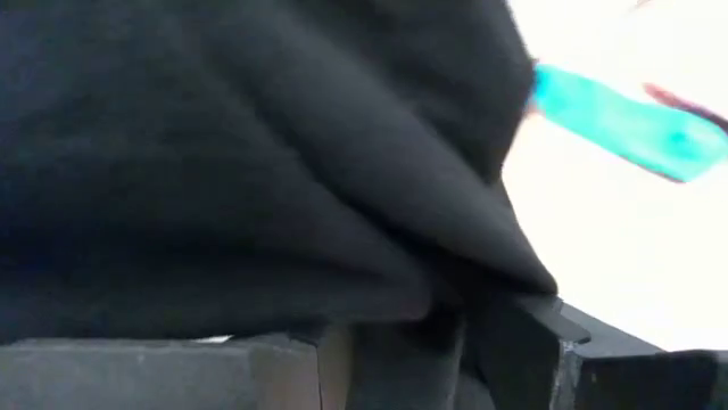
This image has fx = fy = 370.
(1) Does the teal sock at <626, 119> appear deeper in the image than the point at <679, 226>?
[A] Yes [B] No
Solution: A
